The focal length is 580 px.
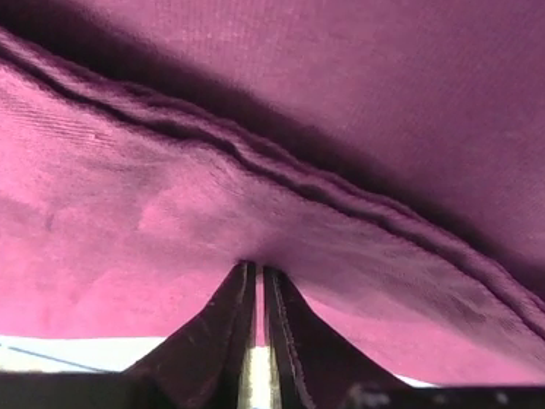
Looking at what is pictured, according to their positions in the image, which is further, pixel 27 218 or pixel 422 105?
pixel 27 218

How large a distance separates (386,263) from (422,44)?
0.053 metres

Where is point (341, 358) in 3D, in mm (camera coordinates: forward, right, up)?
(84, 10, -23)

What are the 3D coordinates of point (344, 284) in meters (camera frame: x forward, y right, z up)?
(0.128, 0.016, -0.018)

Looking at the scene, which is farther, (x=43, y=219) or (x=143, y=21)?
(x=43, y=219)

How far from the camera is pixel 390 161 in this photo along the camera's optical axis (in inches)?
3.52

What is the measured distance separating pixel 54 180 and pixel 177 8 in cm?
5.3

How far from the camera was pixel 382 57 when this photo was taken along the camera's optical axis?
71mm

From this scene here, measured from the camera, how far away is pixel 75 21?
7.6cm

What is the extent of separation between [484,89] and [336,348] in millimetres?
43

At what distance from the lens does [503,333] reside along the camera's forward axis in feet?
0.402

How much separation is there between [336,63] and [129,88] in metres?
0.031

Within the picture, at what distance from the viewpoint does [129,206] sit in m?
0.116

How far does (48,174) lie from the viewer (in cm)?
10.7

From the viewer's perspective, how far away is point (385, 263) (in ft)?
0.363

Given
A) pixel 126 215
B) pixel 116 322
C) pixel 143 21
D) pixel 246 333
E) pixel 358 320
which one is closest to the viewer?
pixel 143 21

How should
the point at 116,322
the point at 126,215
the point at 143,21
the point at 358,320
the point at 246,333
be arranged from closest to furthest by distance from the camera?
the point at 143,21
the point at 246,333
the point at 126,215
the point at 358,320
the point at 116,322

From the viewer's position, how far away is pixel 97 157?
96mm

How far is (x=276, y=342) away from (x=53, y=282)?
9.1 cm

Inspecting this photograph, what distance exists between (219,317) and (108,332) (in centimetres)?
9.5

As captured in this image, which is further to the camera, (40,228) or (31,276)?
(31,276)

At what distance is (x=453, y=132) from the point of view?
0.262ft

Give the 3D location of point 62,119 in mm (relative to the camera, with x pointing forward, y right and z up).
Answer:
(87, -32, 13)
